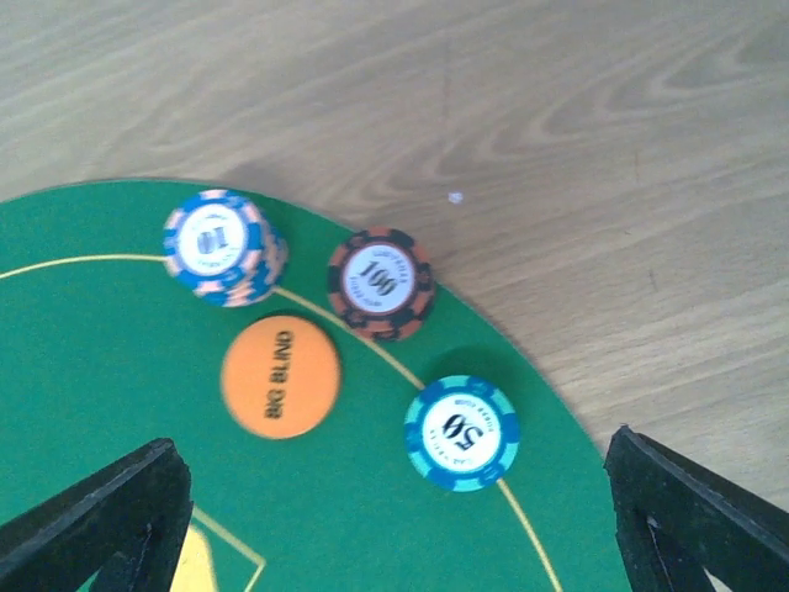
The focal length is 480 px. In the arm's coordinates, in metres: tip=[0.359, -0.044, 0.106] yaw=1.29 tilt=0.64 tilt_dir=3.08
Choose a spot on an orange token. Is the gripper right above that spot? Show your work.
Orange token: pixel (280, 369)
Spot straight below the gripper: (433, 426)
Gap right in the image ≈ -0.061 m
Gap up in the image ≈ 0.022 m
Image right, in the arm's axes = (cos(yaw), sin(yaw)) = (cos(1.29), sin(1.29)) = (0.277, 0.961)
Image up, in the arm's axes = (-sin(yaw), cos(yaw)) = (-0.961, 0.277)
Move = gap right × image right + gap up × image up = -0.061 × (0.277, 0.961) + 0.022 × (-0.961, 0.277) = (-0.038, -0.053) m
Target = tip + move = (0.359, -0.044) + (-0.038, -0.053) = (0.321, -0.097) m
Distance to move = √((-0.038)² + (-0.053)²) = 0.065 m
Lined up (within 0.02 m)? 0.065 ≥ 0.02, so no
